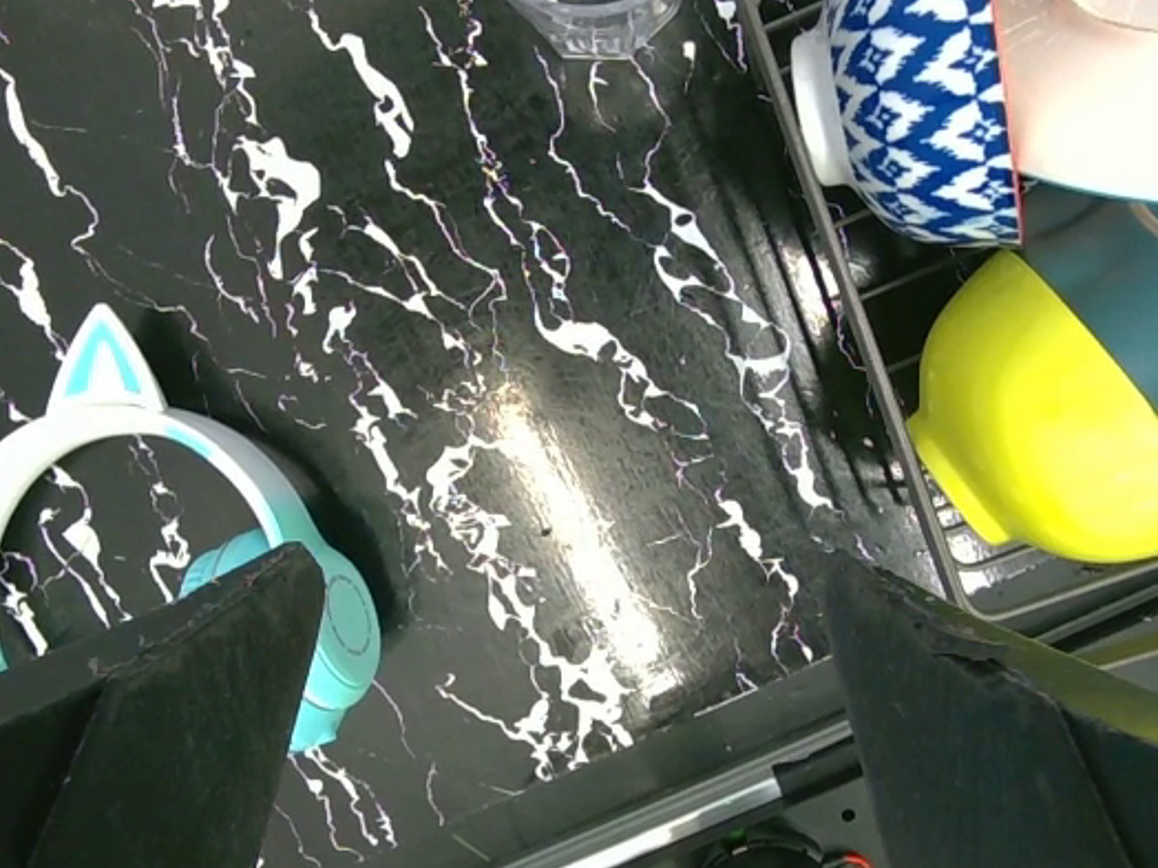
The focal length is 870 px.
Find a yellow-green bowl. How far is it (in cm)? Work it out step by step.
Pixel: (1033, 431)
Edge pixels: (940, 317), (1135, 557)
Span in the image = sqrt((1135 - 940)**2 + (557 - 317)**2) = 309 px
Real span ~ 9.3 cm
Distance from the camera = focal length * real span / span in the image = 870 * 9.3 / 309 = 26.2 cm
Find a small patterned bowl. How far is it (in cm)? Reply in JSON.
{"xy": [900, 100], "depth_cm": 23.2}
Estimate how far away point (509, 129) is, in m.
0.350
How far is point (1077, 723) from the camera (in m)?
0.075
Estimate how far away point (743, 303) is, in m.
0.358
